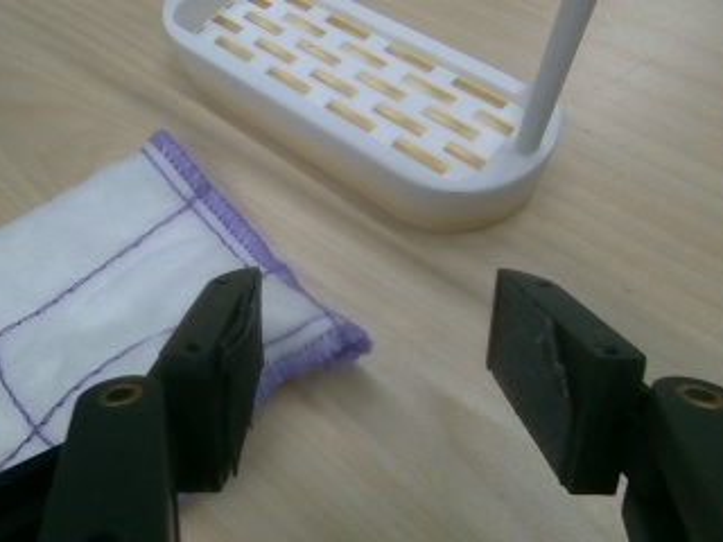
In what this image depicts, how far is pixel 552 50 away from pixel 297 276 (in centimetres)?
10.0

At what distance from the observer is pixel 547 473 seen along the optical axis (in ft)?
0.459

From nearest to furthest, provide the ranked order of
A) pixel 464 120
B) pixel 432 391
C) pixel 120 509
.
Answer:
1. pixel 120 509
2. pixel 432 391
3. pixel 464 120

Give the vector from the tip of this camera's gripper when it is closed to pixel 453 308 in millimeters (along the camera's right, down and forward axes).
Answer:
(28, 6, 49)

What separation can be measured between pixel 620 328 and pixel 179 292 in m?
0.144

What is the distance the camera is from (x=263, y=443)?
14.6 centimetres

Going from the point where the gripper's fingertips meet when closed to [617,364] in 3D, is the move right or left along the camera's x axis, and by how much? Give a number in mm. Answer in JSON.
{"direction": "right", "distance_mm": 34}

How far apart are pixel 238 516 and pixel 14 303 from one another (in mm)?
112

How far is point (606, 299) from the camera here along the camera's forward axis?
16.1 centimetres

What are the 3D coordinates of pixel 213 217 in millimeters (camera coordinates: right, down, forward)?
(-54, -19, 177)

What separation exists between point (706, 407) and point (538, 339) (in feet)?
0.079

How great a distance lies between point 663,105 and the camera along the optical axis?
192mm

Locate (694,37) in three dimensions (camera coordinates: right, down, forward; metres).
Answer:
(0.135, -0.095, 0.206)

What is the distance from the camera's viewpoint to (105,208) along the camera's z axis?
0.185 meters

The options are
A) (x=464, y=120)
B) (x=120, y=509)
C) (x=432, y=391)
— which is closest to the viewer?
(x=120, y=509)

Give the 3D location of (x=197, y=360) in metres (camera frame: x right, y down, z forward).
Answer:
(-0.023, 0.012, 0.066)

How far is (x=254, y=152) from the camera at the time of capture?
19.3 cm

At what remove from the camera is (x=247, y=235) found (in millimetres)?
172

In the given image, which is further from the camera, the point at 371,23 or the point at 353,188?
the point at 371,23

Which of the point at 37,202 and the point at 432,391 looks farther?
the point at 37,202

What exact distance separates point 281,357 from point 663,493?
101mm

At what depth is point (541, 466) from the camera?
14.1 cm

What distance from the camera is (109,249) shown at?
0.177 metres

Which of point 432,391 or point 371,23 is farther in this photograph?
point 371,23

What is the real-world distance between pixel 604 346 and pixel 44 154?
21.9cm

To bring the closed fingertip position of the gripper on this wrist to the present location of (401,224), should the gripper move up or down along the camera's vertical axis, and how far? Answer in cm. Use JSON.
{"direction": "up", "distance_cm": 2.3}

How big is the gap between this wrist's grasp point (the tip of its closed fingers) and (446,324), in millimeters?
54
